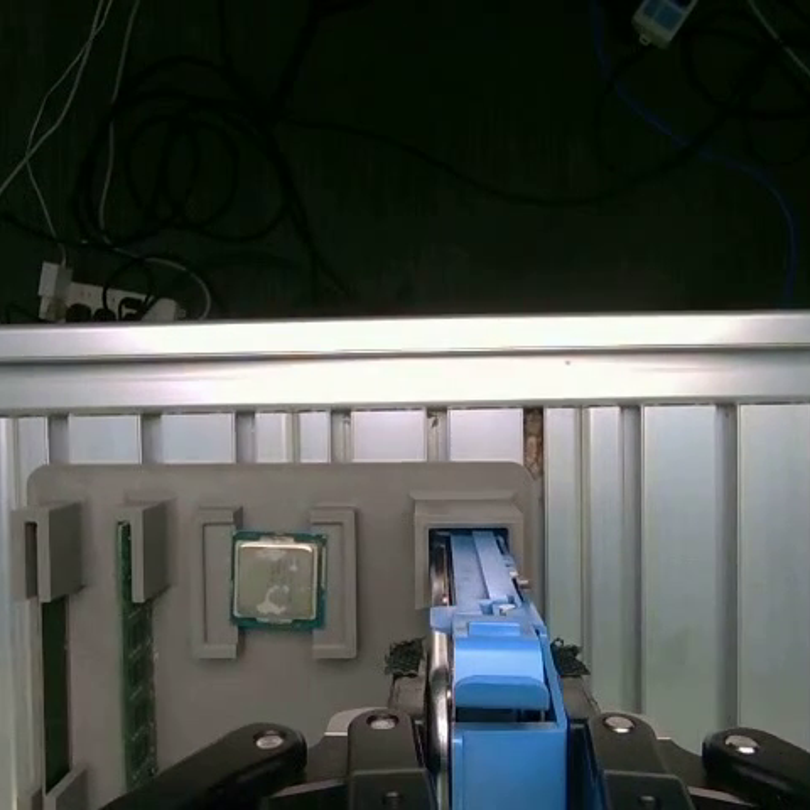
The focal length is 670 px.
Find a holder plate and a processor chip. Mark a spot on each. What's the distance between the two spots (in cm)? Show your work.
Holder plate: pixel (91, 490), depth: about 26.7 cm
Processor chip: pixel (279, 579), depth: about 25.5 cm
Gap in the image plane: about 8.5 cm
Depth gap = 26.7 - 25.5 = 1.2 cm
Total distance = sqrt(gap in the image plane^2 + depth gap^2) = sqrt(8.5^2 + 1.2^2) = 8.6 cm
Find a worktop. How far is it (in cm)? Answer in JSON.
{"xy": [765, 559], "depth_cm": 27.3}
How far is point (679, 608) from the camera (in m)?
0.27
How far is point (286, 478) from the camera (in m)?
0.27
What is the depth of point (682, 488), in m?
0.27
